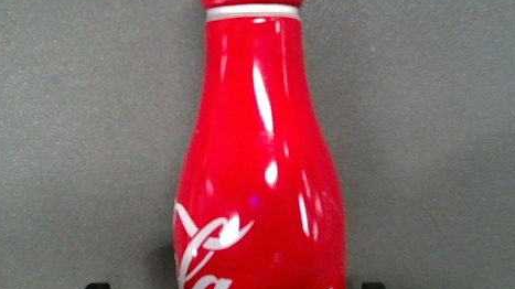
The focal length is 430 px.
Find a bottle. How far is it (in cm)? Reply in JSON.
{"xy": [259, 213], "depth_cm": 10.7}
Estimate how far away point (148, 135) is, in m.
0.152
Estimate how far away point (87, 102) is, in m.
0.151
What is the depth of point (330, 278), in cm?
11.6
